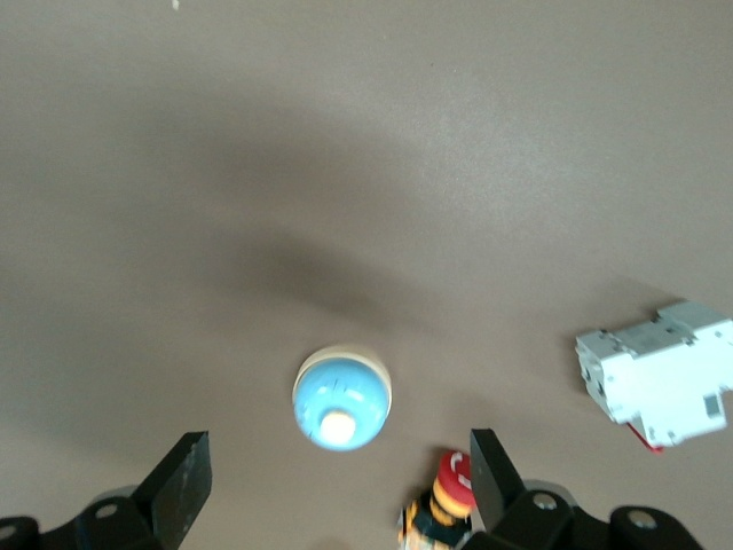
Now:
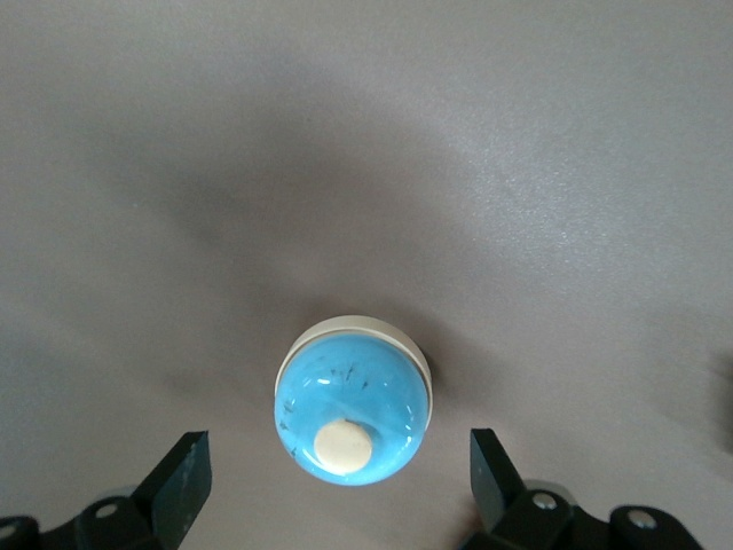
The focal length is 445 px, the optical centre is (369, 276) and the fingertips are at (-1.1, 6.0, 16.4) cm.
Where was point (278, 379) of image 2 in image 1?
[294, 390]
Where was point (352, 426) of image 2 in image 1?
[342, 416]
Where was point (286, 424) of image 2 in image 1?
[302, 420]
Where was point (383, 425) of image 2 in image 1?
[360, 413]
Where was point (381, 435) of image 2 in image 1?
[360, 419]
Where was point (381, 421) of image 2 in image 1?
[359, 410]
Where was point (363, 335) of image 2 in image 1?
[345, 358]
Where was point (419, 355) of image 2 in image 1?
[381, 366]
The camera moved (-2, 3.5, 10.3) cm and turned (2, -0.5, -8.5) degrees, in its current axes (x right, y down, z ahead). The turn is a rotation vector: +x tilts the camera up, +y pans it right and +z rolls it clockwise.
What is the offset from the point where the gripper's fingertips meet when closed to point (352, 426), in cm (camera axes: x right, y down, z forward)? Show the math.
In image 1: (342, 416)
Lens distortion: small
Corrected for the turn = (342, 416) rotated by (-2, 0.5, 8.5) degrees = (324, 428)
Shift in x = 324 - 352 = -28 px
Pixels from centre = 324 - 369 = -45 px
Depth = (focal length × move right - pixels from centre × move ahead) / shift = (445 × (-2) - (-45) × 10.3) / (-28) = (-890 - (-463.5)) / (-28) = -426.5 / (-28) = 15.2 cm
Right of the camera = (x - centre x) × depth / focal length = (352 - 369) × 15.2 / 445 = -0.6 cm
Down from the camera = (y - centre y) × depth / focal length = (426 - 276) × 15.2 / 445 = 5.1 cm
From the fingertips = (right, down, depth) - fingertips = (-0.6, 5.1, 15.2) - (-1.1, 6.0, 16.4) = (0.5, -0.9, -1.2) cm
Is that point where the fingertips would close? yes
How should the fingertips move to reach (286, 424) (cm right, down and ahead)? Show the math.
In image 1: (302, 420)
Lens distortion: small
Corrected for the turn = (302, 420) rotated by (-2, 0.5, 8.5) degrees = (283, 426)
Shift in x = 283 - 286 = -3 px, too small to triangulate
Estimated depth ≈ 15.6 cm
Right of the camera = (x - centre x) × depth / focal length = (286 - 369) × 15.6 / 445 = -2.9 cm
Down from the camera = (y - centre y) × depth / focal length = (424 - 276) × 15.6 / 445 = 5.2 cm
From the fingertips = (right, down, depth) - fingertips = (-2.9, 5.2, 15.6) - (-1.1, 6.0, 16.4) = (-1.8, -0.8, -0.8) cm
Is that point where the fingertips would close? yes
